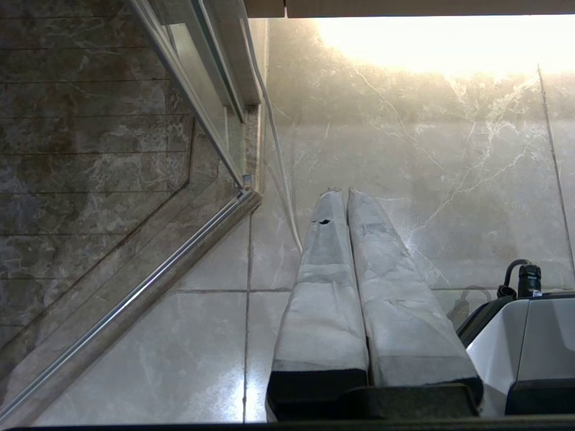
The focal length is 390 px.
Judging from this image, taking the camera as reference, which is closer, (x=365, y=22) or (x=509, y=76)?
(x=365, y=22)

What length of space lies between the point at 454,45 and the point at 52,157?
82.4 cm

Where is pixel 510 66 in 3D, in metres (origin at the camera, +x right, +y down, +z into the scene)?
(0.456, -0.305, 0.774)

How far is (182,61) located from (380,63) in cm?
51.6

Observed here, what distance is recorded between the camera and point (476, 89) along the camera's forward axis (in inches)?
30.10

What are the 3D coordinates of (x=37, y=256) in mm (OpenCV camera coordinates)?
(-430, 71, 685)

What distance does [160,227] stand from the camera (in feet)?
2.271

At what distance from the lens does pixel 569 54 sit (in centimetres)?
77.6

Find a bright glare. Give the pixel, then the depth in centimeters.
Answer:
(466, 42), 79.5 centimeters

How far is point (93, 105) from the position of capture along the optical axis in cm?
77.3

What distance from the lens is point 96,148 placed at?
74.4cm

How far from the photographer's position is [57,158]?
2.430 ft

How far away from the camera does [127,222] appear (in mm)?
697

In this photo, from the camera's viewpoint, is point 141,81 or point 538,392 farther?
point 141,81

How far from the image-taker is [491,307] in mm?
428

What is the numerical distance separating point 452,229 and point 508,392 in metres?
0.340

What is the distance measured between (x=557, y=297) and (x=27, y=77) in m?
0.974

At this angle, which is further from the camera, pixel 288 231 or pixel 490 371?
pixel 288 231
